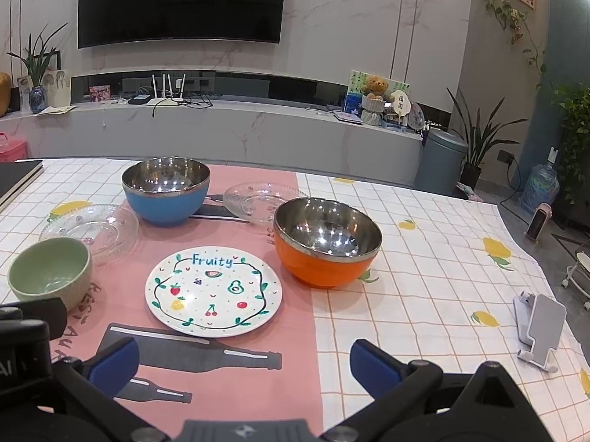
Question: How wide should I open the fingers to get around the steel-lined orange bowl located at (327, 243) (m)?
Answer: About 0.119 meters.

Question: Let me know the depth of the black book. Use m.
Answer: About 0.511 meters.

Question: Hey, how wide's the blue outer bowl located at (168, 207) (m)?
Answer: About 0.111 meters.

